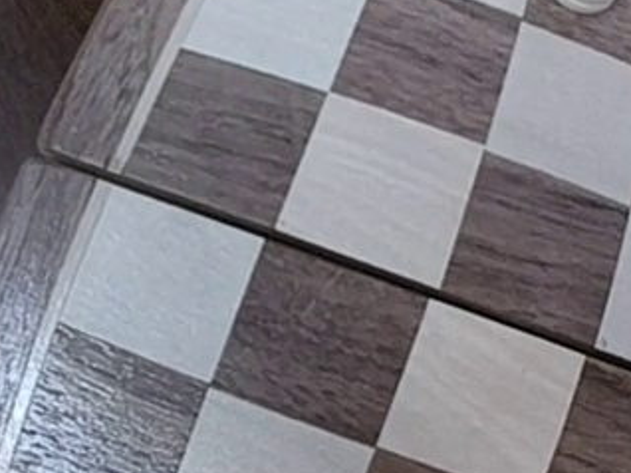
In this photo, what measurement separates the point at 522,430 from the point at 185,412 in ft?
0.194

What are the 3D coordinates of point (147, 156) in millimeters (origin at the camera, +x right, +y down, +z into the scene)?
(-31, -15, 123)

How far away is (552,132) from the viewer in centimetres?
12.2

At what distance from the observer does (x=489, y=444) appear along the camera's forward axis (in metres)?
0.111

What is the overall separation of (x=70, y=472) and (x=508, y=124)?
0.103 meters

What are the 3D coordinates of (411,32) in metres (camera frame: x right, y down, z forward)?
(0.019, -0.040, 0.127)

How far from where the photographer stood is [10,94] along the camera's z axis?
15.5 cm

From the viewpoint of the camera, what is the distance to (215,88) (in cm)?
12.5

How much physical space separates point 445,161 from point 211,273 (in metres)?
0.047

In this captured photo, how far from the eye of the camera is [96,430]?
0.113m

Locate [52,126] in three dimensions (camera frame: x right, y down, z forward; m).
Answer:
(-0.052, -0.022, 0.125)

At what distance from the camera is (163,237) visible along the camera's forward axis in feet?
0.392

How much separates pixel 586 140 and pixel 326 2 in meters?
0.057

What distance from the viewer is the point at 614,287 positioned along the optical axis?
0.115m

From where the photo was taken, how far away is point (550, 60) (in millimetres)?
125

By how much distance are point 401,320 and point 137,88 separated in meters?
0.066

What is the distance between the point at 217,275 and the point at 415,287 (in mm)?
35

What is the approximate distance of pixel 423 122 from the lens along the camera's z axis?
0.123 m
